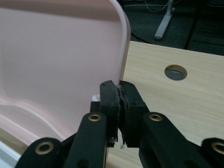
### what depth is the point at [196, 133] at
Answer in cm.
28.1 cm

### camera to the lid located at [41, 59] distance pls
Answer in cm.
17.3 cm

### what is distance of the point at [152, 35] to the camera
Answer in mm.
1408 mm

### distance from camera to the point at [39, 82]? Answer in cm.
17.9 cm

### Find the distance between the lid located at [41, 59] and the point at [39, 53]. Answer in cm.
0.7 cm

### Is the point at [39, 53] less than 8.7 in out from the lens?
Yes

